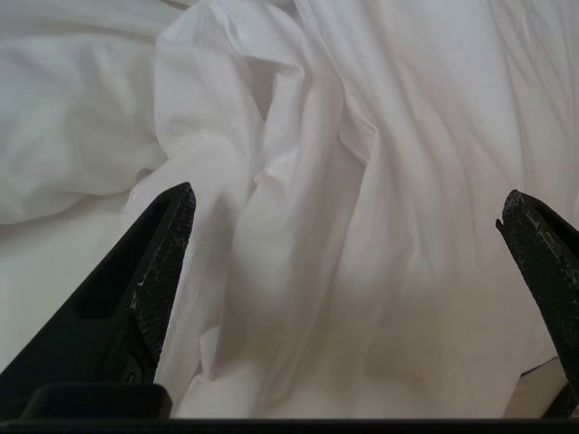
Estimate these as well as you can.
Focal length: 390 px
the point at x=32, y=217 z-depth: 6.1 inches
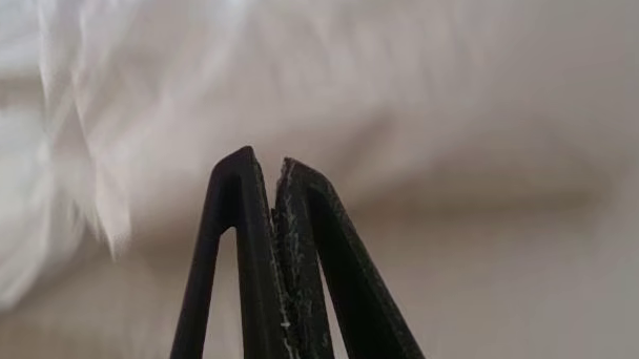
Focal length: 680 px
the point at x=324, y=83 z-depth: 14.1 inches
